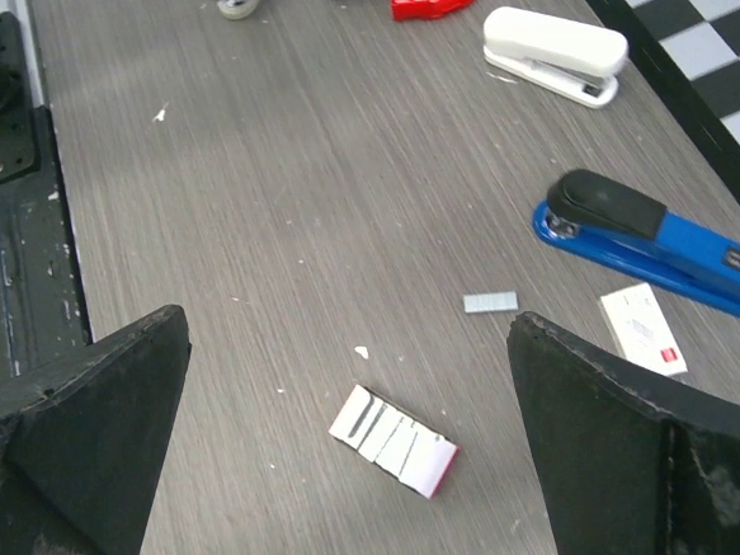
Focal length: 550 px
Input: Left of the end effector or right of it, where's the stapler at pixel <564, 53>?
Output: Right.
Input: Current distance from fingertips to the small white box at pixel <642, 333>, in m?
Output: 0.259 m.
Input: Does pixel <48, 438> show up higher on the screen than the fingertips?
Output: No.
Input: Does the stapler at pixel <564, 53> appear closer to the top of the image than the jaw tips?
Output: Yes.
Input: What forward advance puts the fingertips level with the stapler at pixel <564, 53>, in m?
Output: 0.270 m.
